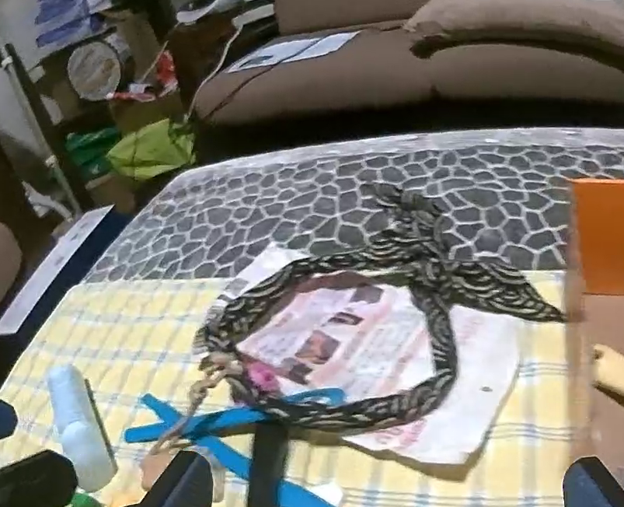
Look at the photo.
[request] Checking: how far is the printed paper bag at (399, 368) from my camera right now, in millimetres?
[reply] 304 mm or so.
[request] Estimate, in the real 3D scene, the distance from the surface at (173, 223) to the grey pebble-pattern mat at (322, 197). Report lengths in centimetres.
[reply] That's roughly 19.4 cm.
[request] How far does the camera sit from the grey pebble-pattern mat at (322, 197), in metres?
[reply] Looks like 0.527 m.
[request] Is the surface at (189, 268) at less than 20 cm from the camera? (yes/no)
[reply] no
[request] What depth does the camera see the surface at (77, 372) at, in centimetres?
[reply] About 37.6 cm.
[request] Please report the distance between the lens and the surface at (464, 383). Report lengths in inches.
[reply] 10.8 in.
